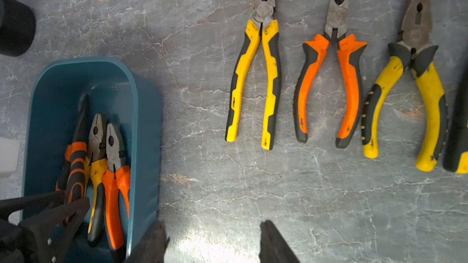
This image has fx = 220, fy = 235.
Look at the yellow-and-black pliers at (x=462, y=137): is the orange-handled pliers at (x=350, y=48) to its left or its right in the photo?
left
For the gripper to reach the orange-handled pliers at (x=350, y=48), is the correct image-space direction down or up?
up
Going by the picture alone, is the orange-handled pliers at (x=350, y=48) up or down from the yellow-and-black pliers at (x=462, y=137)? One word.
up
